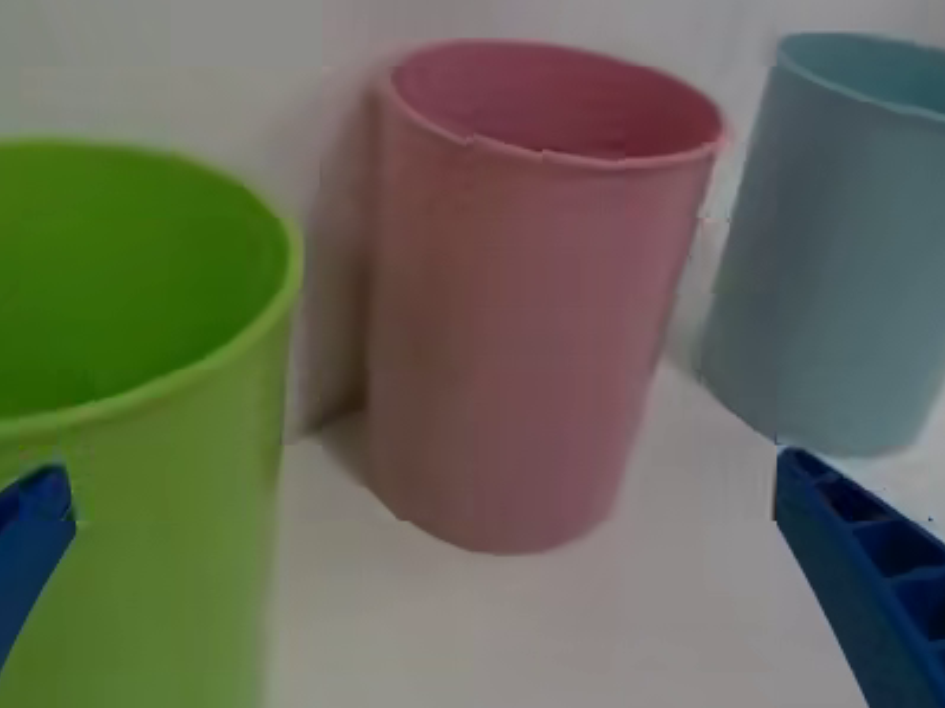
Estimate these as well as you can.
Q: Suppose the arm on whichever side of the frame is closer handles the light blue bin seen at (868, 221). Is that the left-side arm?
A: No.
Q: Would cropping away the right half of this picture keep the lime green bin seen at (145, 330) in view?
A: Yes.
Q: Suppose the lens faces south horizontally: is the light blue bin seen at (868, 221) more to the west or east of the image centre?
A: West.
